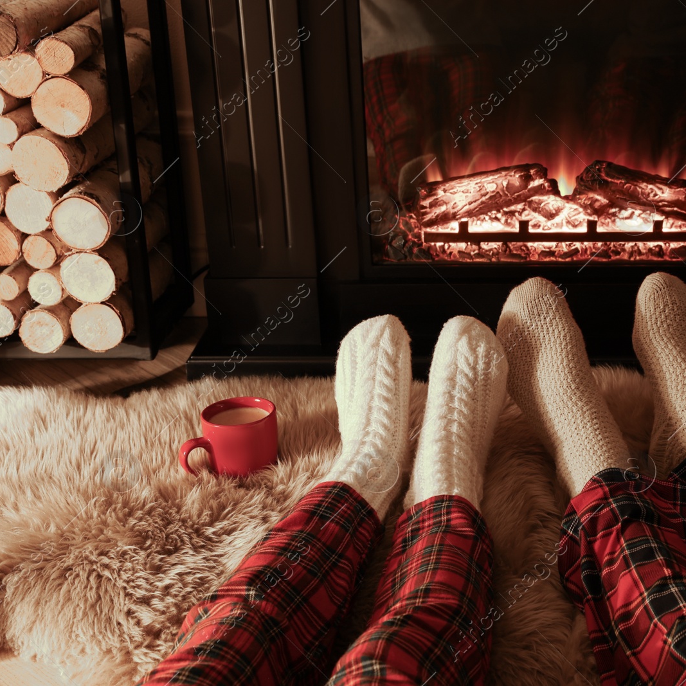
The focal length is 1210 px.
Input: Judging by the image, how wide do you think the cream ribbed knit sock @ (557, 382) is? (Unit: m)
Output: 0.10 meters
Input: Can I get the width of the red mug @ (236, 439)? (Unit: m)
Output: 0.12 meters
